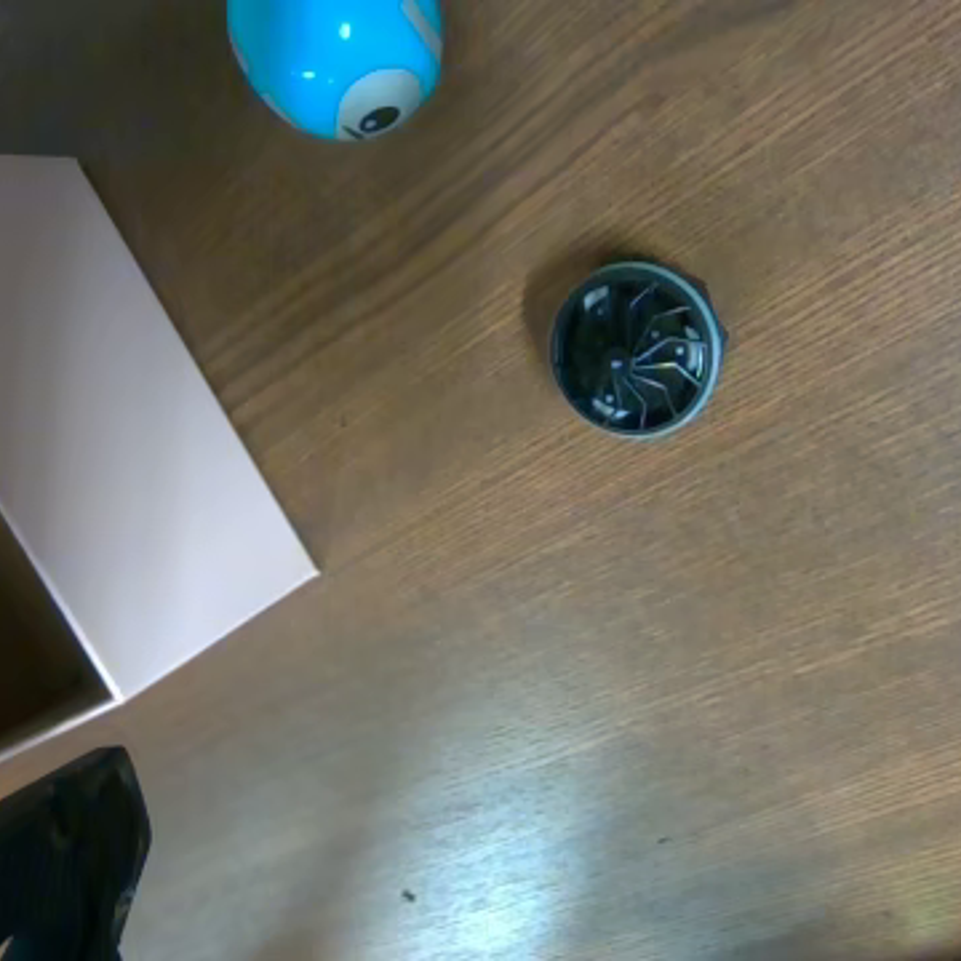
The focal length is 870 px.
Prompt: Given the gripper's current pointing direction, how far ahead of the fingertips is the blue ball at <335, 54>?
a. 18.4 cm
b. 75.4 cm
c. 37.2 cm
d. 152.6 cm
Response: a

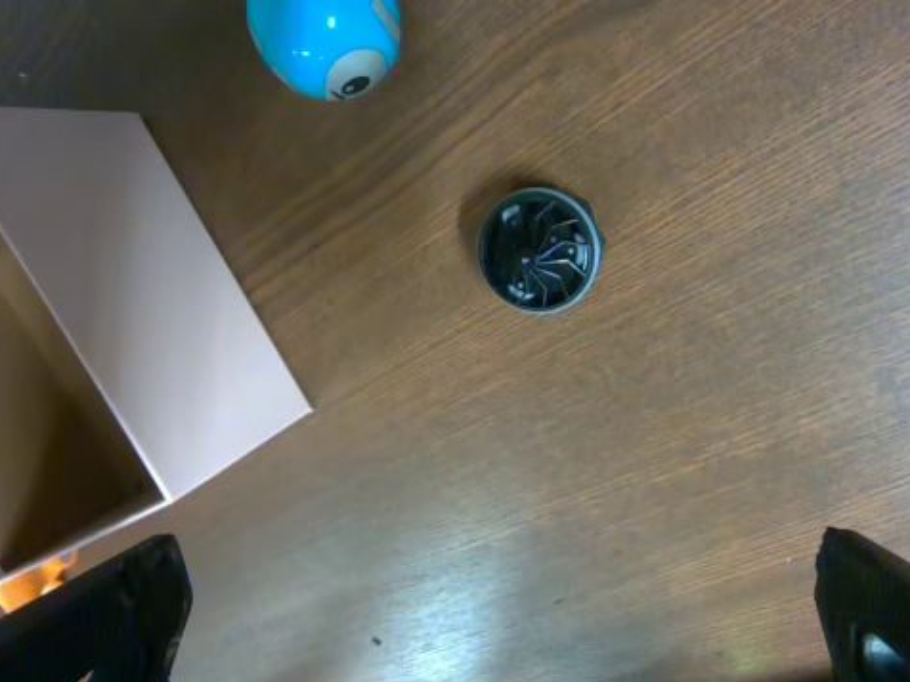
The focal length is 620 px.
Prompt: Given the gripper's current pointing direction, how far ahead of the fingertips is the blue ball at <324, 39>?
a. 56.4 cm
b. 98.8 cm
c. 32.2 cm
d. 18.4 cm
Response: d

